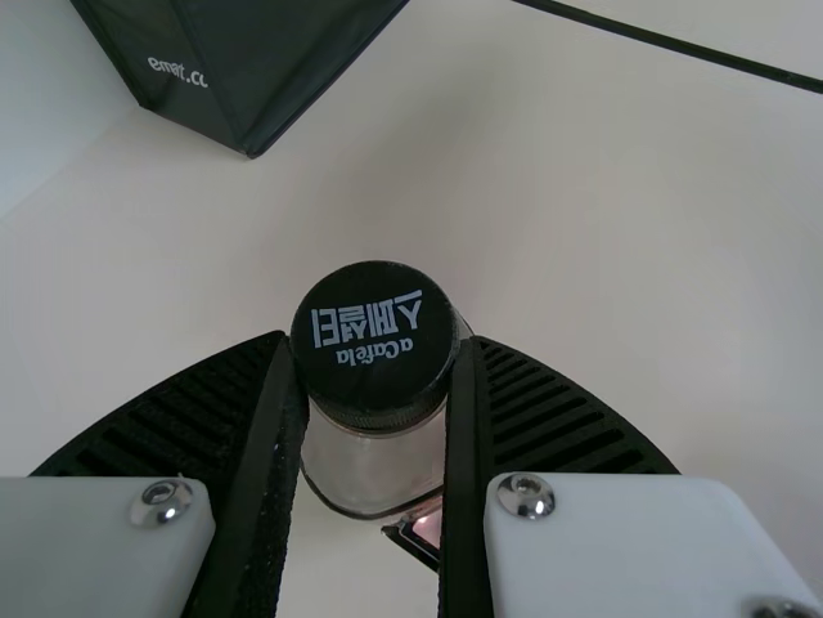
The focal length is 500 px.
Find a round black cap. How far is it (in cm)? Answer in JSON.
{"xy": [376, 341], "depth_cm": 11.6}
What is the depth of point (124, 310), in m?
0.34
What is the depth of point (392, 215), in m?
0.37
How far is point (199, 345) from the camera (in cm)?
32.7
